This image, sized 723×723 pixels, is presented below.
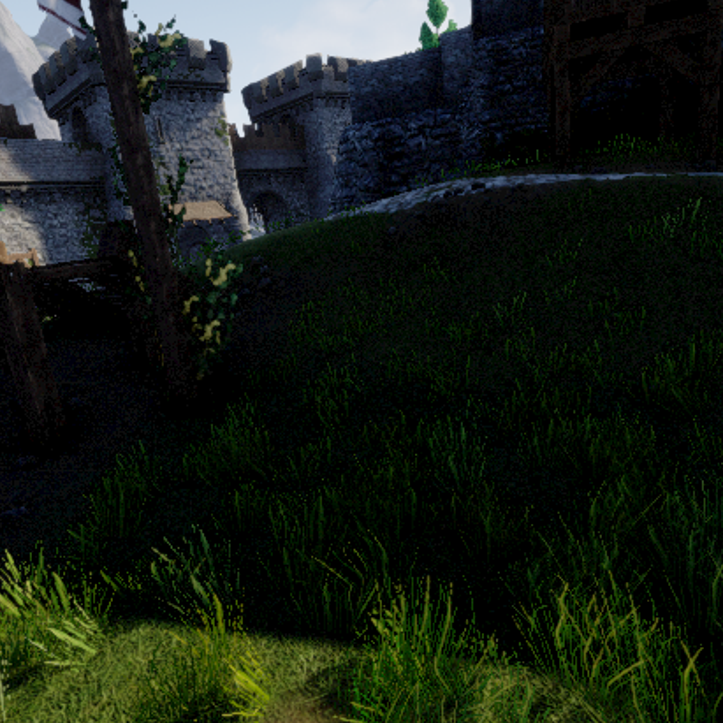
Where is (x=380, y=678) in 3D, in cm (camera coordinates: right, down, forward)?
(9, 171, 298)

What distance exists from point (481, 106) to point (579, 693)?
63.6ft

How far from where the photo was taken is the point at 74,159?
3817cm

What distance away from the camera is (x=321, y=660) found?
337cm

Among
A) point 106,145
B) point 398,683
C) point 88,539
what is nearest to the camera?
point 398,683

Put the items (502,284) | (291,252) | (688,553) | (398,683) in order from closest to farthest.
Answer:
1. (398,683)
2. (688,553)
3. (502,284)
4. (291,252)

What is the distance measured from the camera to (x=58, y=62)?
130 ft

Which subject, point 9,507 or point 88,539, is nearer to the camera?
point 88,539

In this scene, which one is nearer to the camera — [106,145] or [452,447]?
[452,447]

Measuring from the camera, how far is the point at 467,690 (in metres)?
2.86

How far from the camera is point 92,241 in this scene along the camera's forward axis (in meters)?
39.9

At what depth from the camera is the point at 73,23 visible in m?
7.98

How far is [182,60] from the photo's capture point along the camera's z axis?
41.4 metres

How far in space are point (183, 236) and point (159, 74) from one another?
3786 cm

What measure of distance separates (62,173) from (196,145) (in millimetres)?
10275

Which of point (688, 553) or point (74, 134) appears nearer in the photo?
point (688, 553)

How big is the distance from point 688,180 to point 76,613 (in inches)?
455

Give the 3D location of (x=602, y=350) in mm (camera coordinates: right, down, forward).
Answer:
(3281, -135, 8028)

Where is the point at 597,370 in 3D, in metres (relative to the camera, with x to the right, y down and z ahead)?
(3.07, 0.13, 7.66)

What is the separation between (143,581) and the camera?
14.3 ft

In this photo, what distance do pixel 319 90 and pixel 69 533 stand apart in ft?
172

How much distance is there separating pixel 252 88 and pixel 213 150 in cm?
1654

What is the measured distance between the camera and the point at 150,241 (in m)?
7.83
